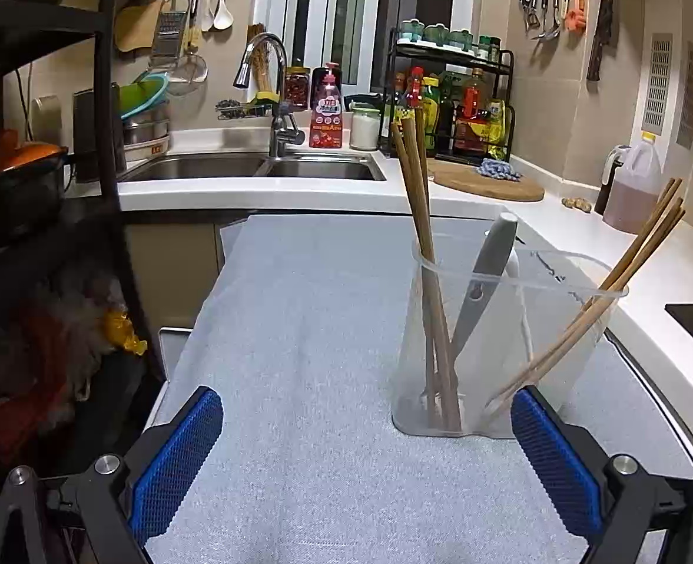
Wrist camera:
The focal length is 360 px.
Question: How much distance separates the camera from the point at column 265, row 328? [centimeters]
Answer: Depth: 38.0 centimeters.

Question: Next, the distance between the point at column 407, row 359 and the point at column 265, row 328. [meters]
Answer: 0.191 meters or so.

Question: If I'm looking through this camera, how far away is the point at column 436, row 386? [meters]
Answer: That's 0.247 meters.

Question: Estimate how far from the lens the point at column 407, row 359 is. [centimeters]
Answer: The depth is 24.0 centimeters.

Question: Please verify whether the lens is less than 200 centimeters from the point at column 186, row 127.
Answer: yes

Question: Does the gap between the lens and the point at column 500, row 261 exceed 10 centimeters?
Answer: yes

